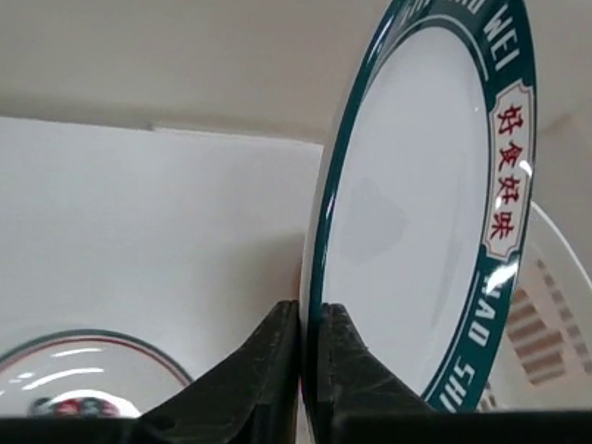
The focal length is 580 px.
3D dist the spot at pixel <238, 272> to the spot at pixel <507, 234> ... 34.7 cm.
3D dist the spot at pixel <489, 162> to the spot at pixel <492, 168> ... 0.4 cm.
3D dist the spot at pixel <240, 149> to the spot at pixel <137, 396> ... 30.4 cm.
